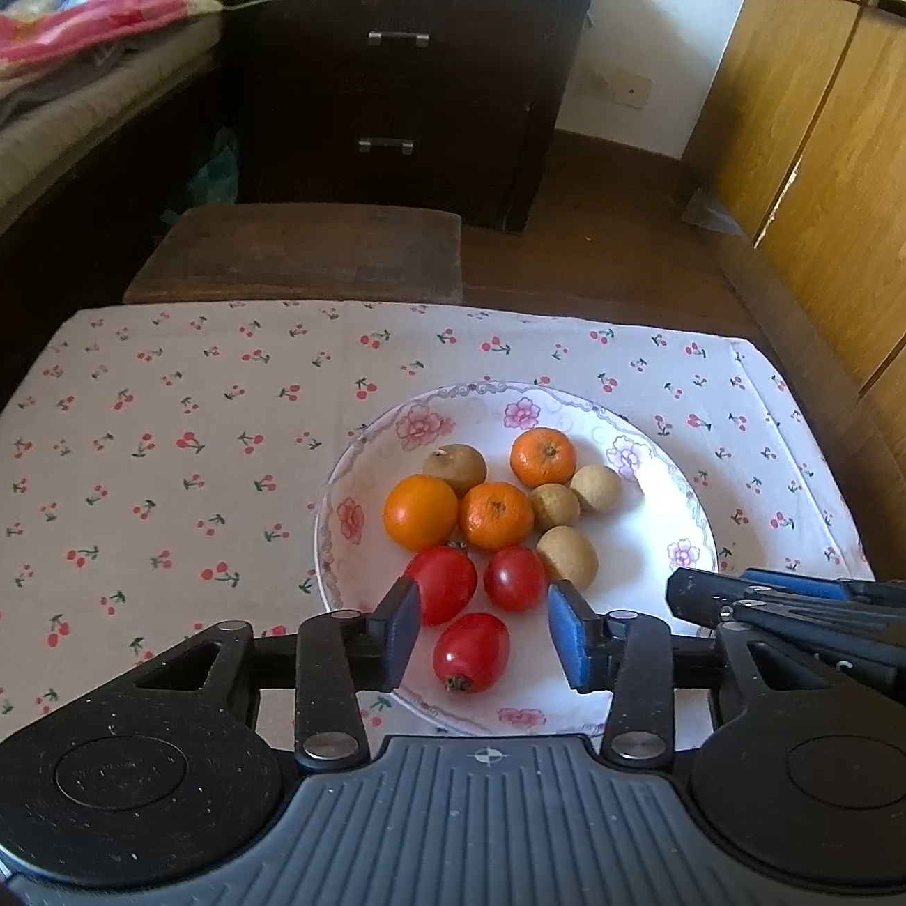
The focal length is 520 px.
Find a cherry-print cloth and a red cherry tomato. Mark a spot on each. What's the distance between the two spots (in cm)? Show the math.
Cherry-print cloth: pixel (134, 504), depth ≈ 23.3 cm
Red cherry tomato: pixel (514, 573), depth ≈ 22.2 cm
Gap across the image ≈ 20.2 cm
Depth gap = 23.3 − 22.2 = 1.1 cm
Total distance = √(gap across the image² + depth gap²) = √(20.2² + 1.1²) = 20.2 cm
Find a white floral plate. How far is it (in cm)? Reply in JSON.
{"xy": [657, 530], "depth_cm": 26.2}
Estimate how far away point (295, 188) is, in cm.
78.9
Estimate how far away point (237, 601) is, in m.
0.218
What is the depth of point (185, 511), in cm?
23.9
